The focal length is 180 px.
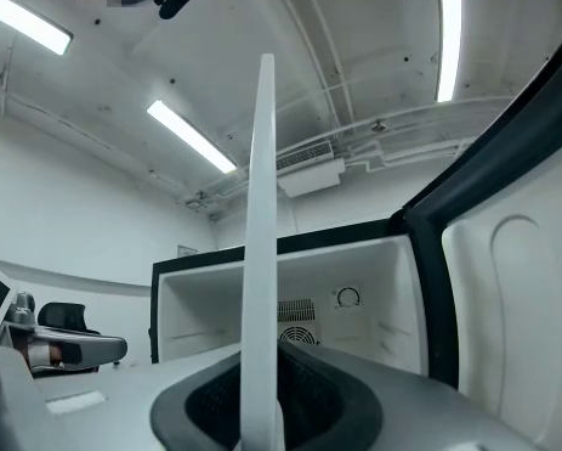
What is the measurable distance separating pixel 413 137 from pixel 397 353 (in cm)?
312.9

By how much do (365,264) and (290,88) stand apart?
8.129 feet

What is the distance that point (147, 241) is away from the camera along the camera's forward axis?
2.430m

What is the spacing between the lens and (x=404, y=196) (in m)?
2.422

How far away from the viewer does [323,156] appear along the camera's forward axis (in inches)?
93.50

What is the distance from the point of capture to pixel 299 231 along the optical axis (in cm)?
298.7

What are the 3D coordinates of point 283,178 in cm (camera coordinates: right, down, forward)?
(3.6, -68.7, 265.2)

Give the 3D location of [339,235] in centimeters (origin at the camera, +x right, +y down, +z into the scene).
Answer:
(6.8, 1.0, 20.8)

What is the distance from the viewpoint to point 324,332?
13.30 inches

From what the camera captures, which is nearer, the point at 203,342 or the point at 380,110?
the point at 203,342

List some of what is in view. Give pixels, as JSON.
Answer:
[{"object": "shelf", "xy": [259, 274]}]

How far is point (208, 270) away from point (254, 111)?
2588mm

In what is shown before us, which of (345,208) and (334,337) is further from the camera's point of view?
(345,208)

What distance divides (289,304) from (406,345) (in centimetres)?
25.7

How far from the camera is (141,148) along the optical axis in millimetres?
2274

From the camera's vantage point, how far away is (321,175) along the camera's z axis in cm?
266.4

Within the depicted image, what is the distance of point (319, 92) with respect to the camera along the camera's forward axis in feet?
6.682

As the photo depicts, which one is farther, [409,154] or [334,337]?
[409,154]
